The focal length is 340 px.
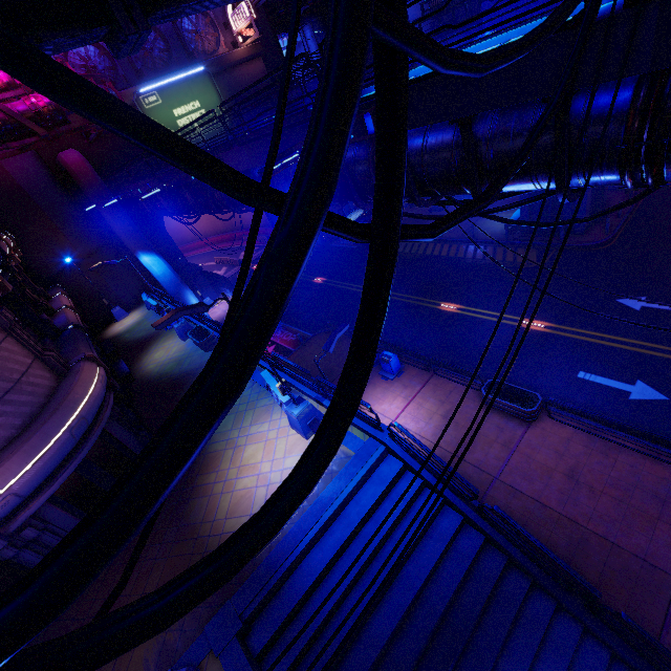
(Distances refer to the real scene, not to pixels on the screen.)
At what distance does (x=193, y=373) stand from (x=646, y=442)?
19550 mm

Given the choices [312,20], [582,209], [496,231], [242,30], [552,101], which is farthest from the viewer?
[312,20]

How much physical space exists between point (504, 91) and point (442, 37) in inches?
745

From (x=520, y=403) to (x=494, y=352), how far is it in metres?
4.22

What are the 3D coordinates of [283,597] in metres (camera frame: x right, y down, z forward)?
(-1.33, 6.71, 8.61)

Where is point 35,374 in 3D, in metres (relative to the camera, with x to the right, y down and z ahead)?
(-9.44, 1.24, 10.54)

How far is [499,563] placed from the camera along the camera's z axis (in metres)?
9.05

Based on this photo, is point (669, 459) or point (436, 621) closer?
point (436, 621)

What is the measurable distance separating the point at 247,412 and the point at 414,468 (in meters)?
7.29

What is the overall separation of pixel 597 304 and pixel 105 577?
2381cm

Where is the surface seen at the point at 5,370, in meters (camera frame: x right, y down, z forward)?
(-9.51, 1.01, 9.68)

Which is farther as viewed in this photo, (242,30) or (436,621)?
(242,30)

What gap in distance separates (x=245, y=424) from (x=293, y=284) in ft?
42.6

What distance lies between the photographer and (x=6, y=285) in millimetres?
10438

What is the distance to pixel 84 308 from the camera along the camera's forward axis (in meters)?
28.2

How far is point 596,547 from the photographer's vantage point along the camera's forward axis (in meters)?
10.2

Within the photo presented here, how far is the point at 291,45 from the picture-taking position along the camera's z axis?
1.73 meters

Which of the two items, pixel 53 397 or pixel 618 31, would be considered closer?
pixel 618 31

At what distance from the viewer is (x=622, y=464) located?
11.6 m

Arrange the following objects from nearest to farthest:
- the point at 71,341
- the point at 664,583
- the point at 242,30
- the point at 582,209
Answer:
the point at 664,583
the point at 71,341
the point at 582,209
the point at 242,30

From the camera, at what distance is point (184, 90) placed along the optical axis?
97.9 ft

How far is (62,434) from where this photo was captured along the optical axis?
31.9 feet

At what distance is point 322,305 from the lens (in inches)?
1088
